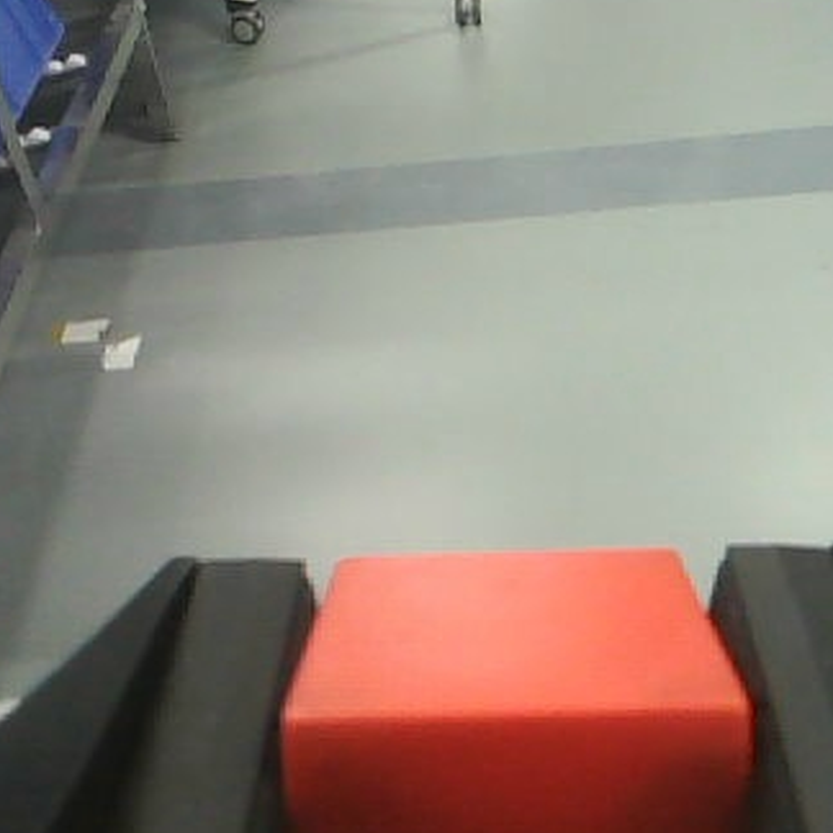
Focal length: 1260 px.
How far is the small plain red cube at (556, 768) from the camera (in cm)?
9.4
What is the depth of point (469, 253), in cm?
187.7
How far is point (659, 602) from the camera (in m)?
0.109
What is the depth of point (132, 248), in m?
1.952
